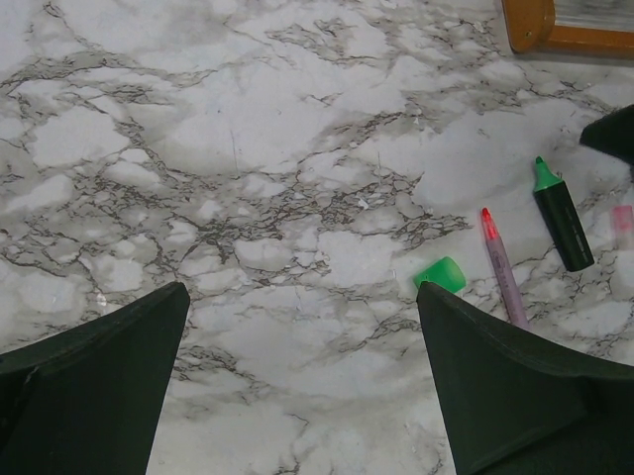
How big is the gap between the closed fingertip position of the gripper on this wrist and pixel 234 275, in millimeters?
127

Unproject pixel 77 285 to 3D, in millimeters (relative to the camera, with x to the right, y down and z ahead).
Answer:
(-154, 27, 244)

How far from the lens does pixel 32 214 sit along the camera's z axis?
244 mm

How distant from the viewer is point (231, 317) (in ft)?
0.855

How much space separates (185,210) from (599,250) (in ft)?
1.129

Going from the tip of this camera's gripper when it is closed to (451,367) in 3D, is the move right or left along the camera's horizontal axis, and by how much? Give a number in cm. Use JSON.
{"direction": "right", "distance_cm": 4.6}

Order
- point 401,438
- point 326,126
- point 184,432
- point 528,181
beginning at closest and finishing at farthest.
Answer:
point 184,432 → point 401,438 → point 326,126 → point 528,181

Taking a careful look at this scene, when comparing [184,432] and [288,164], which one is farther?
[288,164]

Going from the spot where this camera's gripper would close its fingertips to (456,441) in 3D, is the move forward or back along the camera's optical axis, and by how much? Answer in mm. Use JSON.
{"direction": "back", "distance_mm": 37}

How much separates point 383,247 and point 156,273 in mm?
161

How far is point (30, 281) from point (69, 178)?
0.070 m

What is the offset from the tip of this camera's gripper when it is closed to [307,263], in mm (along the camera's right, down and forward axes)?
(-2, -4, 129)

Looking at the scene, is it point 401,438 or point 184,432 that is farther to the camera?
point 401,438

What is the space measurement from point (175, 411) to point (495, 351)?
221 mm

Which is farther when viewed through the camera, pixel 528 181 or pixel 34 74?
pixel 528 181

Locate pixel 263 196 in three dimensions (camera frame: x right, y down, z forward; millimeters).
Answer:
(-41, -33, 279)

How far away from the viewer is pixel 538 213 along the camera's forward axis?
32.7cm

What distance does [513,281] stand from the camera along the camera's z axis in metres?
0.300

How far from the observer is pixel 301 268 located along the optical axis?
0.276 metres

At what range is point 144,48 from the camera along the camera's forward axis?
278 mm

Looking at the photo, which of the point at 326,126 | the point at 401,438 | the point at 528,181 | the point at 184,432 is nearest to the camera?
the point at 184,432

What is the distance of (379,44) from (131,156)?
8.49 inches

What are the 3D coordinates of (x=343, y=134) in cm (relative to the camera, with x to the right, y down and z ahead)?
(1.8, -8.4, 30.0)

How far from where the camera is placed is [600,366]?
0.231ft

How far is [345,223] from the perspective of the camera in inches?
11.36

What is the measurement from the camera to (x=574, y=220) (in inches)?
12.44

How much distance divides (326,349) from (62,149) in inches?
8.75
